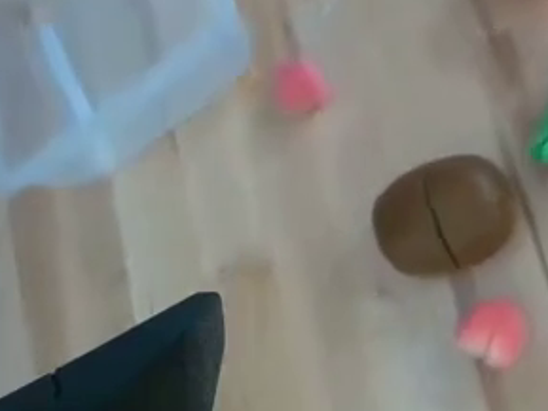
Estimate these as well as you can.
Pixel (73,27) lies at roughly 42.6cm from the camera.
The segment joining pixel (321,360) and pixel (2,364) has a length of 20.0cm.
From the viewpoint of this photo, pixel (454,171) is 25.9cm away.
Given pixel (402,226) and pixel (76,173), the farther one from the lens is pixel (76,173).
The range from the camera to pixel (2,364) is 39.4cm.
Pixel (387,97) appears at a camera distance of 32.6cm.
Taking depth into account, pixel (73,27) and pixel (76,173) are 10.0cm apart.
